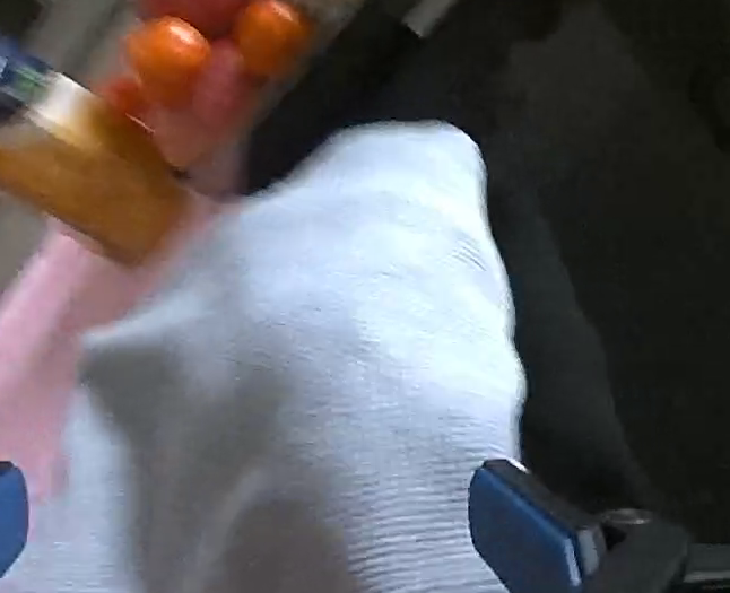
- How far into the scene is the surface at (381, 342), counting from the camera? No need to be exact.
- Around 0.23 meters.
- quick check: the surface at (153, 378) or the surface at (324, 319) closer to cam?
- It looks like the surface at (324, 319) is nearer.
- Q: distance between the surface at (324, 319) and the surface at (616, 249)? No need to be exact.
- That's roughly 0.11 meters.
- Now determine: the surface at (52, 29) or the surface at (361, 450), which is farther from the camera?
- The surface at (52, 29) lies farther out.
